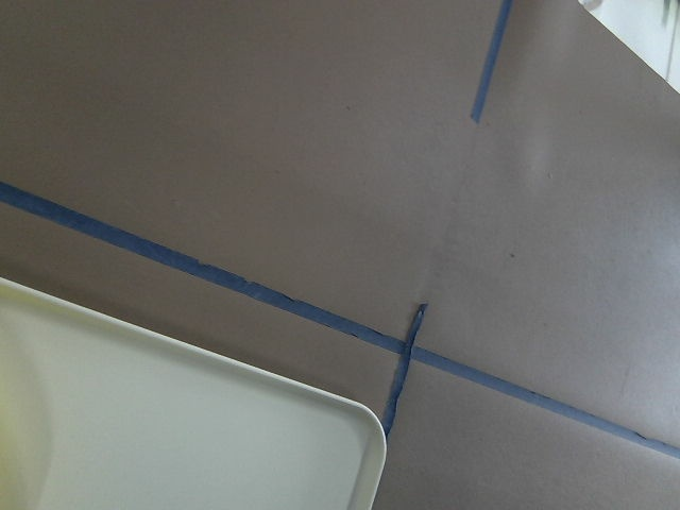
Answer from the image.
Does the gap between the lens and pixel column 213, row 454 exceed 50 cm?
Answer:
nope
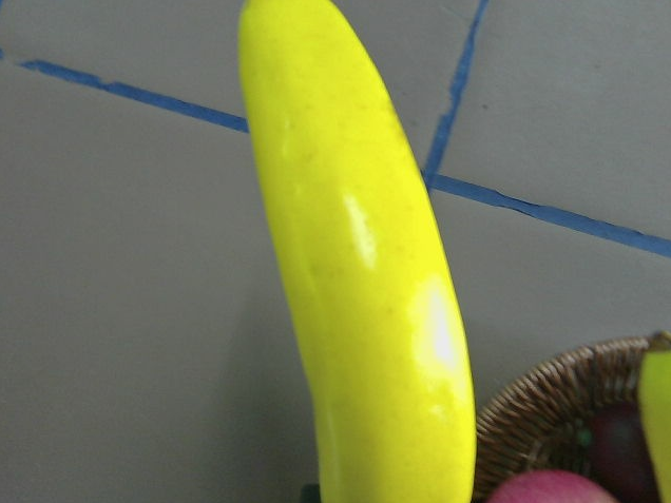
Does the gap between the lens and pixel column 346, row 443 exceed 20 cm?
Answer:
nope
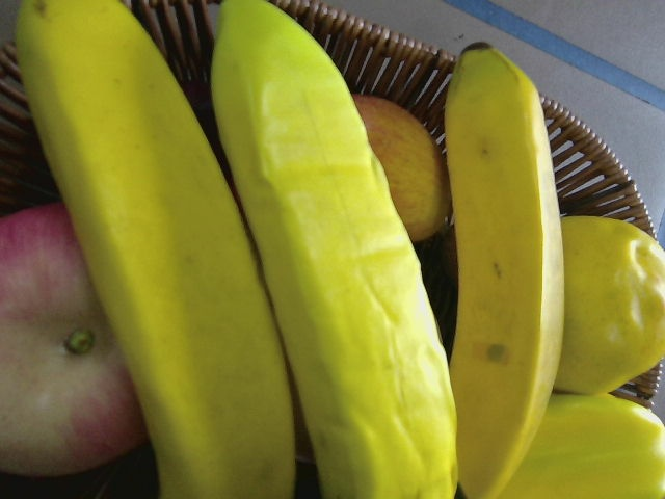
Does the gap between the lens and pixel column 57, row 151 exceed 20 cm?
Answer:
nope
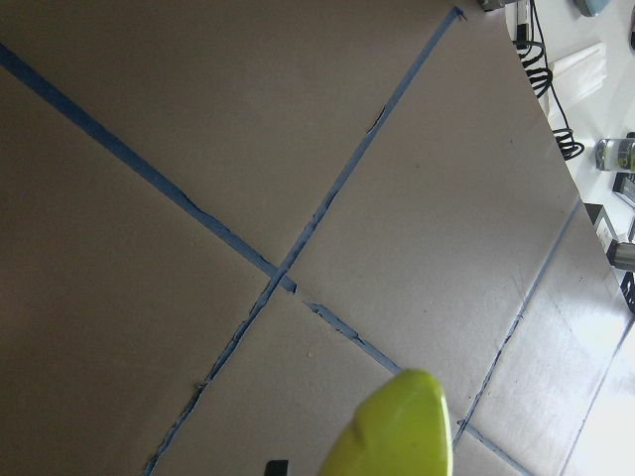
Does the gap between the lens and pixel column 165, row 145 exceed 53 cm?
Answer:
nope
